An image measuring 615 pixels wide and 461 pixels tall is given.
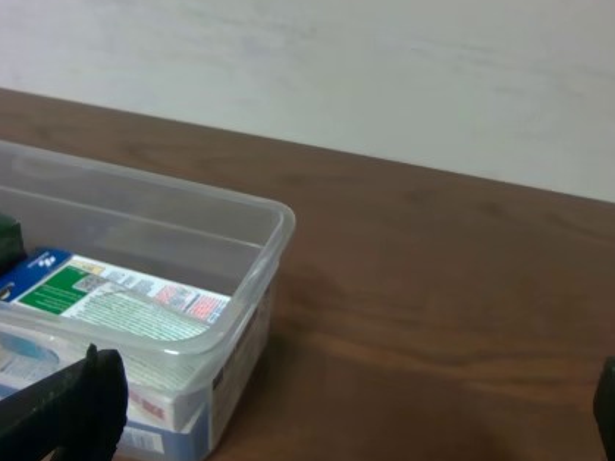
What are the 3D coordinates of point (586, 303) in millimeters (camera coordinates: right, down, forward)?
(242, 63, 390)

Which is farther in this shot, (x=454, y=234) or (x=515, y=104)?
(x=515, y=104)

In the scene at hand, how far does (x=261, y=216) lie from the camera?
0.979 feet

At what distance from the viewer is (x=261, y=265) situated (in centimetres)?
25.0

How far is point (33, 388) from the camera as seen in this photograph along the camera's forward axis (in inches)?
3.17

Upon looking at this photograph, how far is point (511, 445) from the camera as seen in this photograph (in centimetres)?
27.2

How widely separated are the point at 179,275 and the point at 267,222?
0.287 ft

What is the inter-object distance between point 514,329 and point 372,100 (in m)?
0.329

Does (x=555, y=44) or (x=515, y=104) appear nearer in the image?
(x=555, y=44)

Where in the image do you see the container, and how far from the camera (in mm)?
(256, 273), 244 mm

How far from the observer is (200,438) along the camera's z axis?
241 mm

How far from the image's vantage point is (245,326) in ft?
0.832

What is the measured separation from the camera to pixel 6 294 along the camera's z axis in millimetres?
305

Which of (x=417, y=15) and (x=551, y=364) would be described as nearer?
(x=551, y=364)

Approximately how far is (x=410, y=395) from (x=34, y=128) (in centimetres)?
53.9

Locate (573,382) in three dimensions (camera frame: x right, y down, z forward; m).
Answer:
(0.186, 0.106, 0.316)

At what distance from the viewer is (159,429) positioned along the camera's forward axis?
229mm

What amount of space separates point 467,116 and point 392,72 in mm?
104
